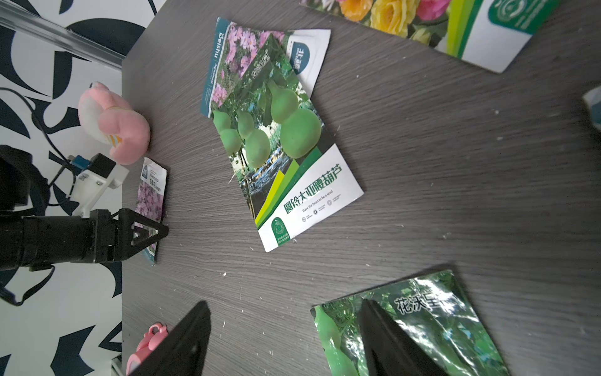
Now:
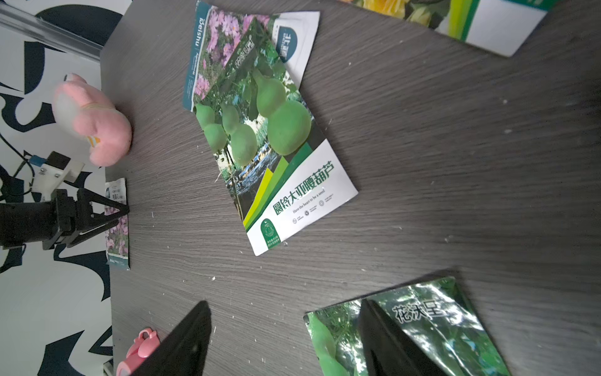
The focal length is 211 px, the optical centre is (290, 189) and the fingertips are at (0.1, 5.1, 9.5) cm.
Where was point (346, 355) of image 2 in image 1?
[351, 345]
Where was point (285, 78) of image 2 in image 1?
[298, 88]
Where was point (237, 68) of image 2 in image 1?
[253, 79]
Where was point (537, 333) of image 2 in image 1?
[527, 322]
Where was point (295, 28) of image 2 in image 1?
[307, 43]
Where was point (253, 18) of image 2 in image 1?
[269, 34]
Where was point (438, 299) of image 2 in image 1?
[436, 291]
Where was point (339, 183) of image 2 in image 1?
[346, 184]
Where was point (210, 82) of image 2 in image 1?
[227, 90]
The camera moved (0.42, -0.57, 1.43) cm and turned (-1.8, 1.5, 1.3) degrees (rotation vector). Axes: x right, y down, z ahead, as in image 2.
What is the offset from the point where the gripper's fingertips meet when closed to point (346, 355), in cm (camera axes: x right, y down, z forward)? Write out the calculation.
Same point in image 1: (351, 345)
Lens distortion: small
Without the rotation = (351, 345) rotated by (1.8, -1.5, -1.3) degrees = (347, 333)
Disparity in y = 333 - 355 = -22 px
Pixels from centre = 333 - 189 = 144 px
Depth = (focal length × move down - pixels from centre × move ahead) / disparity = (211 × (-0.57) - 144 × 1.43) / (-22) = (-120.27 - 205.92) / (-22) = -326.19 / (-22) = 14.8 cm
Right of the camera ≈ 4.0 cm
Down from the camera ≈ 10.8 cm
From the fingertips = (right, down, depth) - fingertips = (4.0, 10.8, 14.8) - (0.1, 5.1, 9.5) = (3.9, 5.7, 5.3) cm
Between the fingers? no
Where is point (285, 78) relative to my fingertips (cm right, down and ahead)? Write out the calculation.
Same point in image 1: (298, 88)
Lens distortion: small
Without the rotation = (298, 88) rotated by (1.8, -1.5, -1.3) degrees = (290, 80)
Disparity in x = 290 - 285 = 5 px, too small to triangulate
Depth by eye ≈ 17.5 cm
Right of the camera ≈ -0.3 cm
Down from the camera ≈ -8.6 cm
From the fingertips = (right, down, depth) - fingertips = (-0.3, -8.6, 17.5) - (0.1, 5.1, 9.5) = (-0.4, -13.7, 8.0) cm
Between the fingers? no
